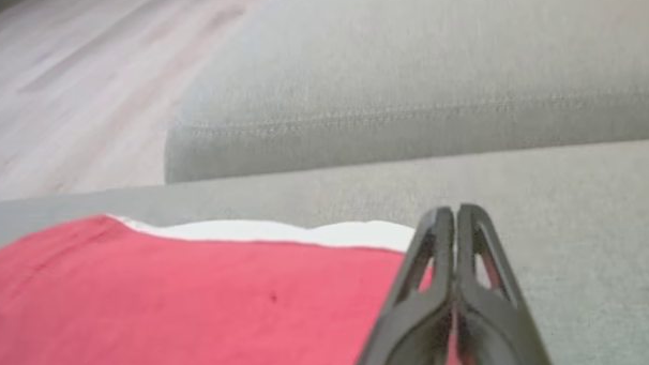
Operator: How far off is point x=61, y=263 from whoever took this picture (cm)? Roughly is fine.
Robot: 19
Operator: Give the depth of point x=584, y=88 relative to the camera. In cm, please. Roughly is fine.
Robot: 41
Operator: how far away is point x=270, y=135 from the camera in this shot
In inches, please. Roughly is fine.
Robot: 19
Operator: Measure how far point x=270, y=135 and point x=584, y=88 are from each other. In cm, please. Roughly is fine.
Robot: 28
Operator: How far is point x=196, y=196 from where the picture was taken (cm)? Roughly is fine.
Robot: 34
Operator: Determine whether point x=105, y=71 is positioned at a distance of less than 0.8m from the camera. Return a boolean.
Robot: False
